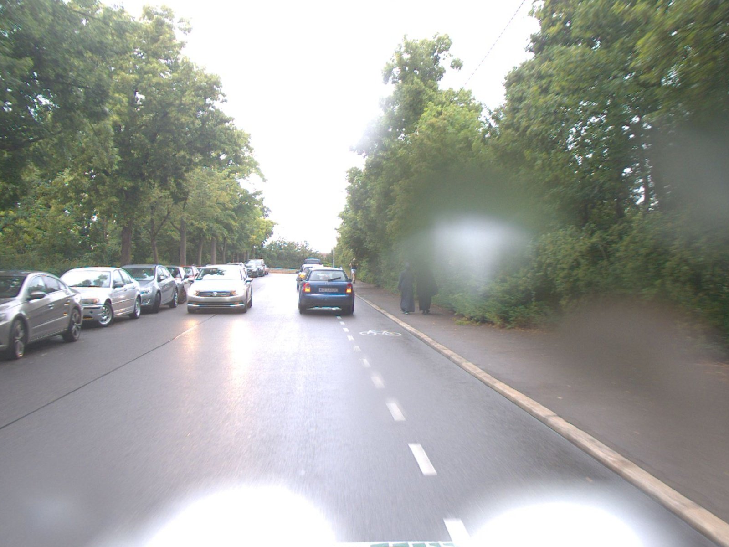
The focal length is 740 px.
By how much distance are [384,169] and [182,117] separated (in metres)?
9.26

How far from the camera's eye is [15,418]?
7.37 m

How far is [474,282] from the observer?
1938cm

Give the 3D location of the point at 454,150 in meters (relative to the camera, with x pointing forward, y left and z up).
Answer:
(24.06, -2.97, 3.84)

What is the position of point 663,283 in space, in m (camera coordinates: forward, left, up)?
(13.36, -5.50, -0.18)

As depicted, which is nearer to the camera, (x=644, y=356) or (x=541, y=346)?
(x=644, y=356)

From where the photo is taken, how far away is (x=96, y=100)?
17.2 m

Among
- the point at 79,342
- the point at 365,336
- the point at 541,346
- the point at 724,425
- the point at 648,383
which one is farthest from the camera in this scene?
the point at 365,336

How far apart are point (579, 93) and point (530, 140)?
4.34m

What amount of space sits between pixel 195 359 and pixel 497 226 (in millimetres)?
13601

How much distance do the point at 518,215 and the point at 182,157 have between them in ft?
57.9

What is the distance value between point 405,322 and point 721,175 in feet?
28.4

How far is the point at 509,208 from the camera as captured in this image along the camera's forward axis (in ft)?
62.4

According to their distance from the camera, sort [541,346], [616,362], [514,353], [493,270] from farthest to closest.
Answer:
1. [493,270]
2. [541,346]
3. [514,353]
4. [616,362]

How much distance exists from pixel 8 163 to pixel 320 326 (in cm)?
840

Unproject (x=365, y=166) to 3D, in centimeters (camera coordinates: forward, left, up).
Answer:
(3372, -4, 467)

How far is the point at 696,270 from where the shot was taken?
13.2 m

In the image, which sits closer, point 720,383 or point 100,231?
point 720,383

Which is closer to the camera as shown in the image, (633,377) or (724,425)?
(724,425)

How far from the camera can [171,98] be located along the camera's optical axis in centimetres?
2857

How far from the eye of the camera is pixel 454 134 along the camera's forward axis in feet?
85.2

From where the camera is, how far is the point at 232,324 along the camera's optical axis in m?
18.4

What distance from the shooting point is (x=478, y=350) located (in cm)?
1300
